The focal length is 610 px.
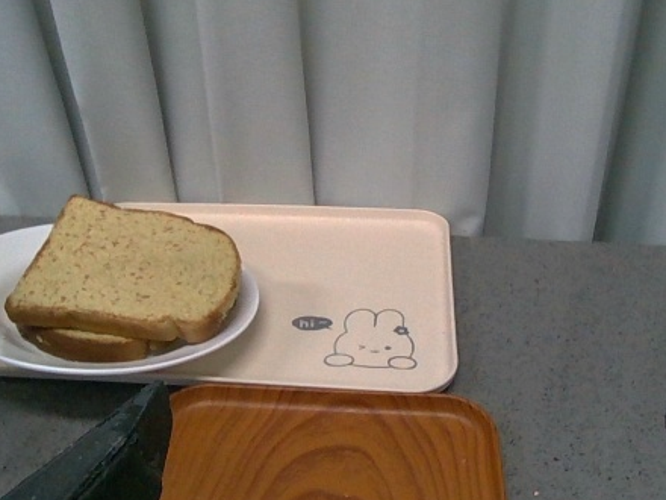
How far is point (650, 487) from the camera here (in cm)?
35.0

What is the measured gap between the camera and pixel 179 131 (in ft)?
2.041

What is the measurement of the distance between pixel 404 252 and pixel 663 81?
11.25 inches

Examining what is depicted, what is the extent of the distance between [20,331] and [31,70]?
28.9 centimetres

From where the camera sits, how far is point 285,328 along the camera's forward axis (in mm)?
492

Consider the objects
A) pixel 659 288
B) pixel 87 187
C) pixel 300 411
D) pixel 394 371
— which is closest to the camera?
pixel 300 411

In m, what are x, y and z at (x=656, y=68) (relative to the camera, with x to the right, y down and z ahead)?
(0.297, -0.166, 0.540)

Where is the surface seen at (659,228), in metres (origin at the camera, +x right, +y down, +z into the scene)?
(0.336, -0.023, 0.605)

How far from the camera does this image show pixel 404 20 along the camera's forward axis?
525 millimetres

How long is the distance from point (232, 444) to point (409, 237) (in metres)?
0.292

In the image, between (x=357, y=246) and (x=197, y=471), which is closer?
(x=197, y=471)

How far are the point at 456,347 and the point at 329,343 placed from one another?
9.9cm

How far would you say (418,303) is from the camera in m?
0.511

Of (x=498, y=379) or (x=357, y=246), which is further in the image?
(x=357, y=246)

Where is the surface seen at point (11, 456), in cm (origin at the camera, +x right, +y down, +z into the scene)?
(-20.8, 13.4, 39.4)

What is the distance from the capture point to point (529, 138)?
58.3 centimetres

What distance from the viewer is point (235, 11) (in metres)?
0.530

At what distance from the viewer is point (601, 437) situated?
0.384 meters

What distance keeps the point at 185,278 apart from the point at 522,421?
0.259 m

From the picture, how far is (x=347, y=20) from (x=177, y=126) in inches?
8.09

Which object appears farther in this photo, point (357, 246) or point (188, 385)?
point (357, 246)

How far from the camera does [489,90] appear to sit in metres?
0.554

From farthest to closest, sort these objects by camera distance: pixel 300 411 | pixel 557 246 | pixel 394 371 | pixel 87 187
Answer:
pixel 87 187
pixel 557 246
pixel 394 371
pixel 300 411
